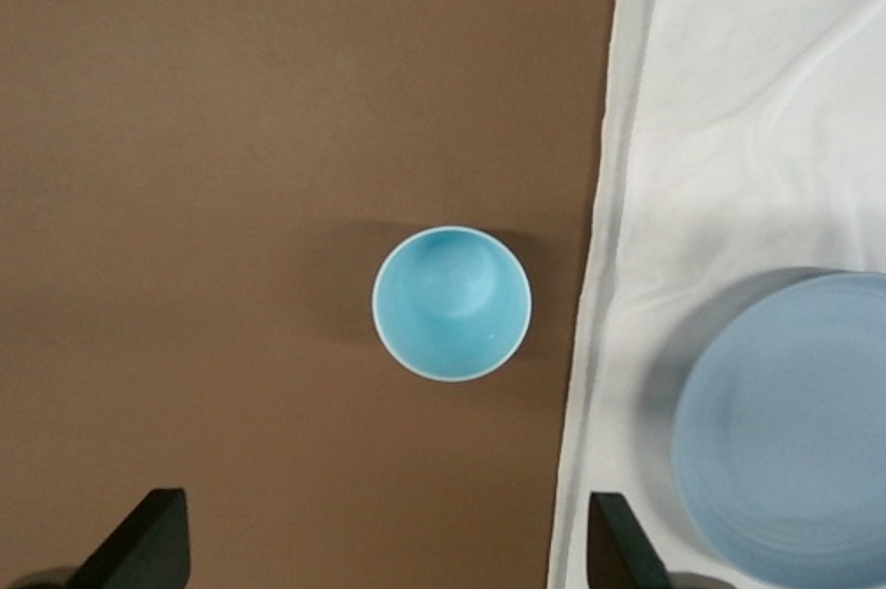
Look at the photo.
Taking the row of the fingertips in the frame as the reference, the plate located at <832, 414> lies above it.
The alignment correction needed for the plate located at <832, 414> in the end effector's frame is 0.255 metres right and 0.045 metres down.
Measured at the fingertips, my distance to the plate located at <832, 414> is 0.355 metres.
